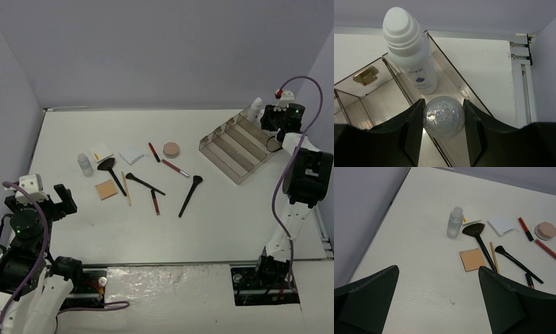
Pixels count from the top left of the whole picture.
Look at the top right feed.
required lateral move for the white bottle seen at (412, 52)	Left
